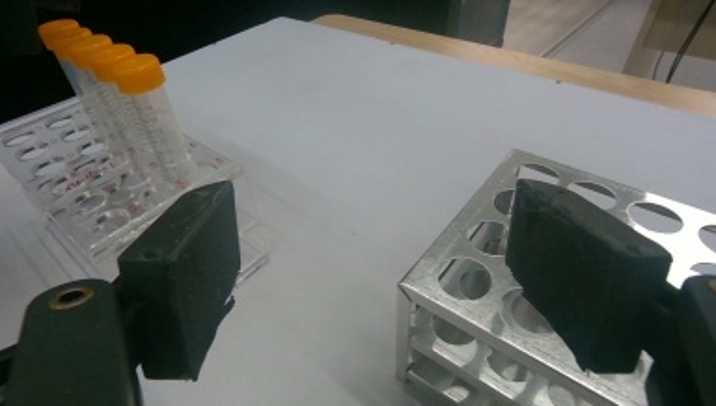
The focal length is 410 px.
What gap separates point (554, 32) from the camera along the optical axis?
2369 mm

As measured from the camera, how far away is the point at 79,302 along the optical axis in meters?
0.063

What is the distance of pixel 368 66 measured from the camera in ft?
1.487

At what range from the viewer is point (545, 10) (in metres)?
2.666

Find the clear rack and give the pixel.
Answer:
[55,174]

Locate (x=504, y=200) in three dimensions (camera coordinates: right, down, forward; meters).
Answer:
(0.064, -0.001, 0.178)

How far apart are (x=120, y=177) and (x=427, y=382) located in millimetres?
179

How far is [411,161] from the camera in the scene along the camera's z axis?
1.044 feet

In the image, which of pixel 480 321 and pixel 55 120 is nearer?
pixel 480 321

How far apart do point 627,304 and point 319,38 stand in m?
0.518

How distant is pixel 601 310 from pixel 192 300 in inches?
2.88

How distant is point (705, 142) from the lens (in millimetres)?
321

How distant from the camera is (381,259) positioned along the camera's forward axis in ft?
0.804

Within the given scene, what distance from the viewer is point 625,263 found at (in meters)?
0.067

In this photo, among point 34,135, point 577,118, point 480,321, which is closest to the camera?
point 480,321

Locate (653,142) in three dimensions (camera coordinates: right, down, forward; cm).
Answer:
(23.1, -4.7, 32.4)

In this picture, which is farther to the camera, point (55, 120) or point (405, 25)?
point (405, 25)

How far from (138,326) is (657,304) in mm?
89
